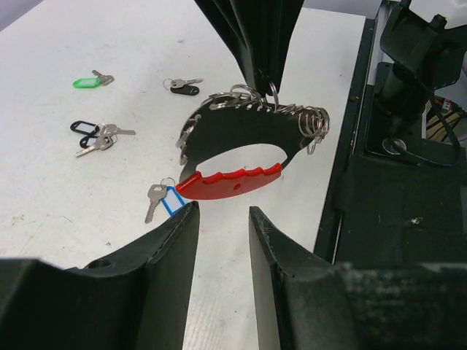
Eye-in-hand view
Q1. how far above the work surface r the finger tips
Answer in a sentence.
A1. The tool tip's height over the work surface is 176 mm.

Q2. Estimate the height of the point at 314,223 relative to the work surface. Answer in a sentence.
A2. Relative to the work surface, the height of the point at 314,223 is 0 mm.

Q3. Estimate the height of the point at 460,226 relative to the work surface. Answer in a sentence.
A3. The point at 460,226 is 0 mm above the work surface.

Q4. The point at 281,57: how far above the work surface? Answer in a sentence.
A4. Relative to the work surface, the height of the point at 281,57 is 213 mm.

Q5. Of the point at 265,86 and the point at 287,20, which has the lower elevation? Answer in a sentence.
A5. The one that's lower is the point at 265,86.

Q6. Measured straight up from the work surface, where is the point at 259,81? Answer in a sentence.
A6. The point at 259,81 is 202 mm above the work surface.

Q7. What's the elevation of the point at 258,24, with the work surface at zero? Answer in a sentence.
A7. The point at 258,24 is 236 mm above the work surface.

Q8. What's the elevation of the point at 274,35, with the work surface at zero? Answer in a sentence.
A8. Measured up from the work surface, the point at 274,35 is at 227 mm.

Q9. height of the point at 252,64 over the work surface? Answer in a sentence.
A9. The point at 252,64 is 214 mm above the work surface.

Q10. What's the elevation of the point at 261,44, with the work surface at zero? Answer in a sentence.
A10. Measured up from the work surface, the point at 261,44 is at 225 mm.

